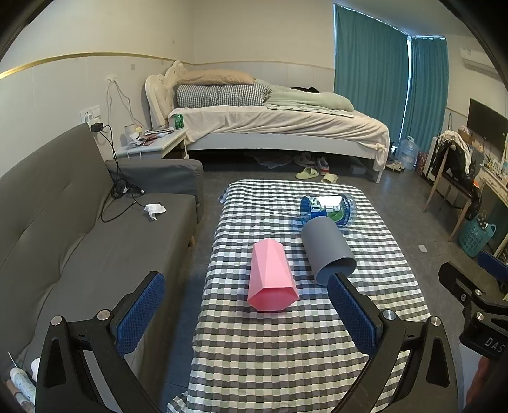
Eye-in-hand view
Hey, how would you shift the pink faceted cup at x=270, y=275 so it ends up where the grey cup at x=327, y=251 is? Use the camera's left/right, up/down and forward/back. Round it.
9 cm right, 2 cm up, 3 cm forward
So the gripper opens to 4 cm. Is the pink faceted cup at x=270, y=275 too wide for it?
Yes
